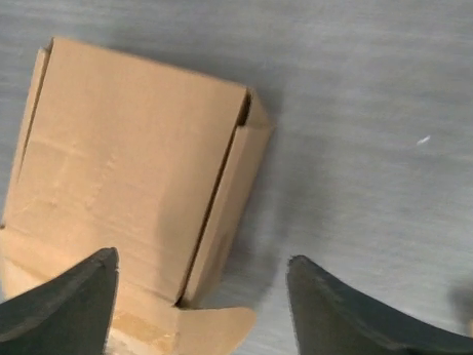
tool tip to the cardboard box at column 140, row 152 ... 6.4 centimeters
